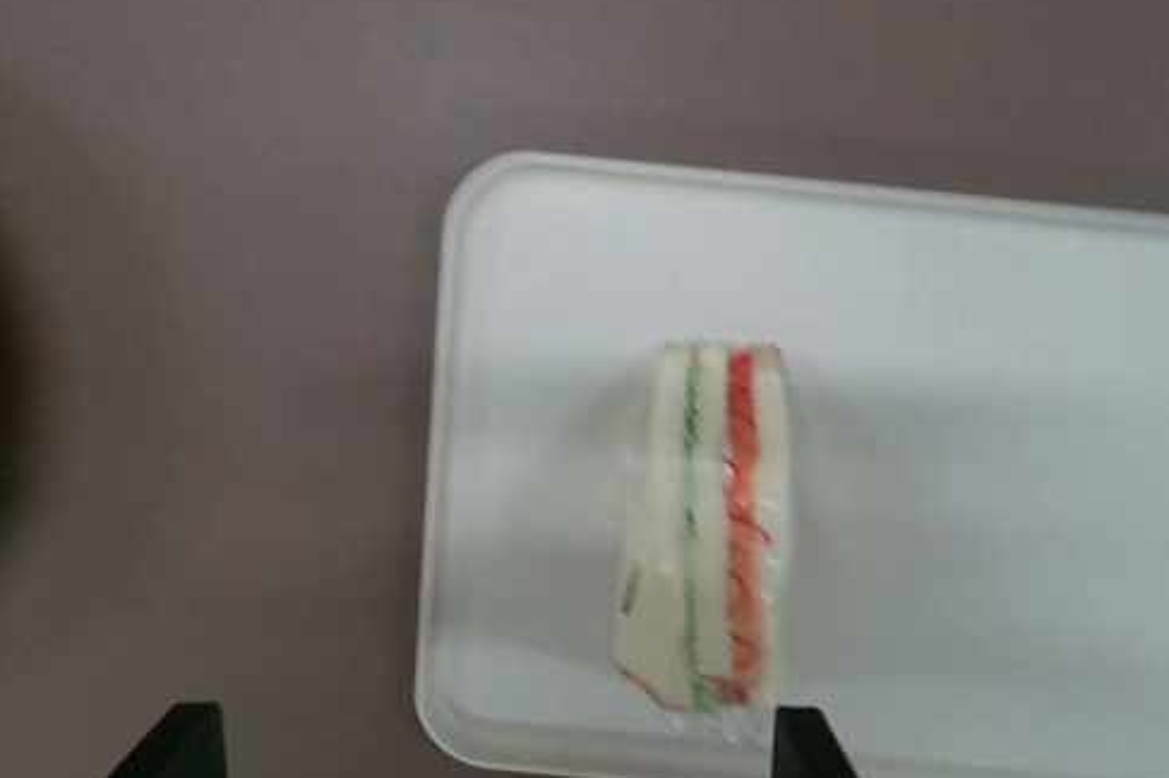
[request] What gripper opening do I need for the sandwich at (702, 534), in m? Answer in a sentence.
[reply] The estimated width of the sandwich at (702, 534) is 0.059 m.
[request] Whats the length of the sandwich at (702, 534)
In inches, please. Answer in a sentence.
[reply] The estimate for the length of the sandwich at (702, 534) is 5.7 in.
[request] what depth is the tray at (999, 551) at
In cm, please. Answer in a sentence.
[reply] In this image, the depth of the tray at (999, 551) is roughly 39.5 cm.
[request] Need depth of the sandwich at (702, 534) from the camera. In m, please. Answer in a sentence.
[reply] The sandwich at (702, 534) sits 0.325 m from the camera.
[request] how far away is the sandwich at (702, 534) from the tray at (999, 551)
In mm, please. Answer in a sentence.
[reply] Between the tray at (999, 551) and the sandwich at (702, 534), the distance is 154 mm.
